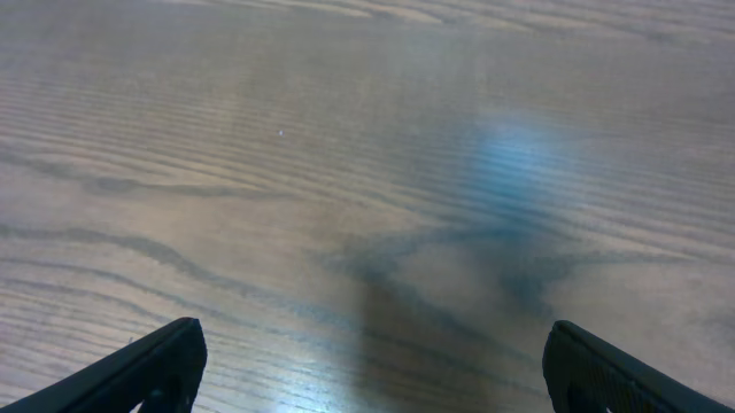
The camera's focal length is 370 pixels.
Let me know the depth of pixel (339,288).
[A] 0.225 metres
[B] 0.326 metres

A

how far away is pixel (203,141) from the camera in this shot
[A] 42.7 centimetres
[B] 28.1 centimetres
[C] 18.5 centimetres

B

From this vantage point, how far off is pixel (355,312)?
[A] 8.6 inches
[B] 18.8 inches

A

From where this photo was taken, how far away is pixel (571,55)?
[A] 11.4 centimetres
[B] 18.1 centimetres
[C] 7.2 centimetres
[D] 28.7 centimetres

D

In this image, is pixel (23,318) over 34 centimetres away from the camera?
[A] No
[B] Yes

A

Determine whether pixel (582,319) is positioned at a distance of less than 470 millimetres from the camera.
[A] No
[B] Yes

B

